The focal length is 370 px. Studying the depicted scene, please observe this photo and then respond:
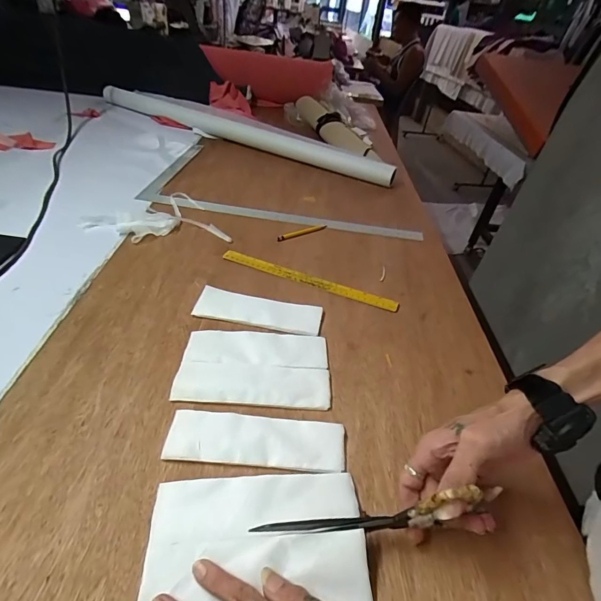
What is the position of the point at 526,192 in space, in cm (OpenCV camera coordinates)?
(73.0, -35.0, 120.5)

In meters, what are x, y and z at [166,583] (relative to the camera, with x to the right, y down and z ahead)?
(-0.108, 0.228, 0.300)

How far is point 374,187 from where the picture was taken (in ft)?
3.09

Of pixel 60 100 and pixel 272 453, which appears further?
pixel 60 100

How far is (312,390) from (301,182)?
2.038 ft

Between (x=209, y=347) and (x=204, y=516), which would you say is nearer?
(x=204, y=516)

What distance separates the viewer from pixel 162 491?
0.35 meters

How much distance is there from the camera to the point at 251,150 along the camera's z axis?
1077 millimetres

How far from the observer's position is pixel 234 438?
394 mm

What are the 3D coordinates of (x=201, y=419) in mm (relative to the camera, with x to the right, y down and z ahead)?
(-107, 129, 403)

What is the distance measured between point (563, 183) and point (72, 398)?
1232 millimetres

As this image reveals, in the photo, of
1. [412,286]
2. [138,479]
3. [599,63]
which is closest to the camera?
[138,479]

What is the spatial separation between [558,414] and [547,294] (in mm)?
933

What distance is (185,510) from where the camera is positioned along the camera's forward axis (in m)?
0.34

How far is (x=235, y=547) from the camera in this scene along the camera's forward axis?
321 mm

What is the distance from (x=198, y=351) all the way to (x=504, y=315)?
110.0 cm

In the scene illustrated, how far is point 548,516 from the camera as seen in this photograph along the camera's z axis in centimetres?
37.0

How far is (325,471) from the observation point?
1.243ft

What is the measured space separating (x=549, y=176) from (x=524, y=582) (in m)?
1.10

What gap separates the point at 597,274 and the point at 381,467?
84.9 cm

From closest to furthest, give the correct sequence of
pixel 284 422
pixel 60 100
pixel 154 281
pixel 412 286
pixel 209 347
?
pixel 284 422 < pixel 209 347 < pixel 154 281 < pixel 412 286 < pixel 60 100

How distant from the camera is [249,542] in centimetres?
32.3
